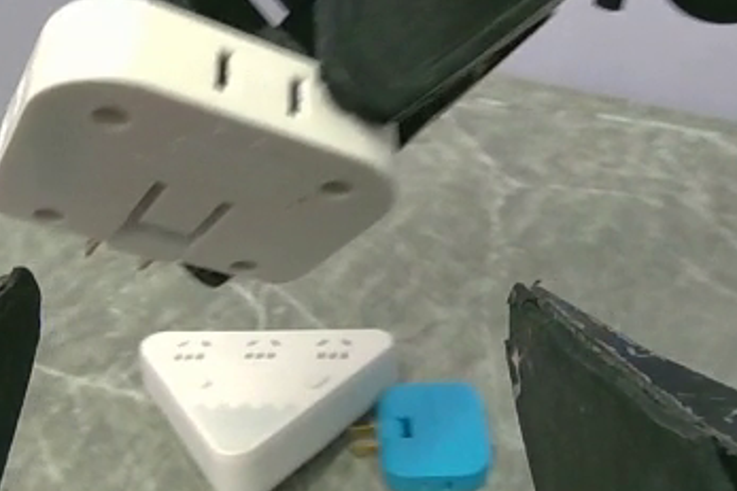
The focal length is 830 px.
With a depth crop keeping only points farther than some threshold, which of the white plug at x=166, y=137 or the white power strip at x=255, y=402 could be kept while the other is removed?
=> the white power strip
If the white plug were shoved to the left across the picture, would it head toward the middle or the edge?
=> the edge
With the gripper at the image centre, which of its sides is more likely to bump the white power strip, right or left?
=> left
